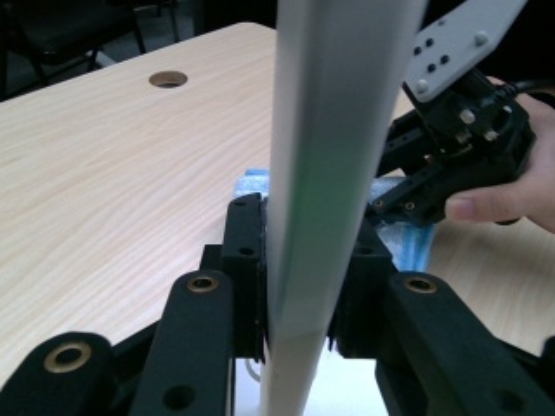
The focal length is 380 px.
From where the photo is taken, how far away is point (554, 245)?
12.66 inches

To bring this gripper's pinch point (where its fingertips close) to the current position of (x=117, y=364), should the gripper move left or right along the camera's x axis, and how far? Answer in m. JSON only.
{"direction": "left", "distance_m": 0.031}

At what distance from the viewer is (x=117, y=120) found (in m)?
0.397

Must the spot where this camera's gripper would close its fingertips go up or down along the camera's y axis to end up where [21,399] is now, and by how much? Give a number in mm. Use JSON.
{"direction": "down", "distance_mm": 19}

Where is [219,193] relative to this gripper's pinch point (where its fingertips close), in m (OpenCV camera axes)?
(-0.055, -0.021, 0.217)

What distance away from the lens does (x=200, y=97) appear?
0.447 m

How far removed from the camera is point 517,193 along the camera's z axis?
0.719 ft

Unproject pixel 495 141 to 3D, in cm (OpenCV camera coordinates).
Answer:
(11.7, -3.6, 20.9)

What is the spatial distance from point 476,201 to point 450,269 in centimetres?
9.0

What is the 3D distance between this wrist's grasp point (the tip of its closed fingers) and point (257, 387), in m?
0.137

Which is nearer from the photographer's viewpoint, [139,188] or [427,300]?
[427,300]

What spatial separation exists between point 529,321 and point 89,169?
0.372 metres

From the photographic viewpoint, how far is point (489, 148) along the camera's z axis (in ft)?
0.700

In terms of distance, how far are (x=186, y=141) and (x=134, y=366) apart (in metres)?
0.337

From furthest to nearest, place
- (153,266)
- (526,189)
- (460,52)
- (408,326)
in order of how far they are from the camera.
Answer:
(153,266), (526,189), (460,52), (408,326)

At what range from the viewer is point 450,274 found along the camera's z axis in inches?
11.42

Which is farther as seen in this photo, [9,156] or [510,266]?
[9,156]

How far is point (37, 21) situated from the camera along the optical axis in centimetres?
105.6

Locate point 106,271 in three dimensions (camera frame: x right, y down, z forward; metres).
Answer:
(-0.122, 0.045, 0.261)

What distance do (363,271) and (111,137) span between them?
35.9cm

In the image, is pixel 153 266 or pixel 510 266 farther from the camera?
pixel 510 266

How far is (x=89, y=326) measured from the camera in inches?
9.07

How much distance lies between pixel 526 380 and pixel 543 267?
1.000 feet

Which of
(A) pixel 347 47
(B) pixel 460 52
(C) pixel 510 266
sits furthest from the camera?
(C) pixel 510 266

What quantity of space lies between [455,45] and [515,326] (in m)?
0.191

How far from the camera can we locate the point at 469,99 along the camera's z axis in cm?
19.5

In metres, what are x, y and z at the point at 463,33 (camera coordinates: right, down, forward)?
(0.094, -0.088, 0.194)
